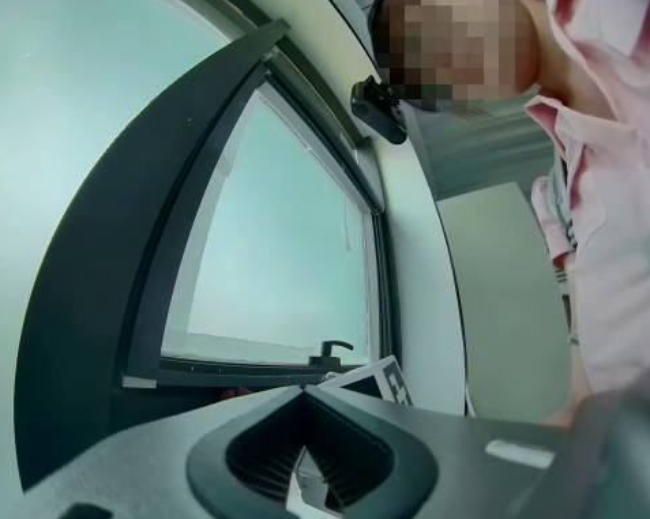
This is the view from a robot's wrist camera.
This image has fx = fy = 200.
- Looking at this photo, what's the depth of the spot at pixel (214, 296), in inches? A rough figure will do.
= 12
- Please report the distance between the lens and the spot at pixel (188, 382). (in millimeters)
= 160
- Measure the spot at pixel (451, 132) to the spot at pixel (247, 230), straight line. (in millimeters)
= 2030
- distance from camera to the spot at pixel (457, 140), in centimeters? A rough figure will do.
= 163
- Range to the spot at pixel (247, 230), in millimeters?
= 399
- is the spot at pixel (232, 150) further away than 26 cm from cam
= yes
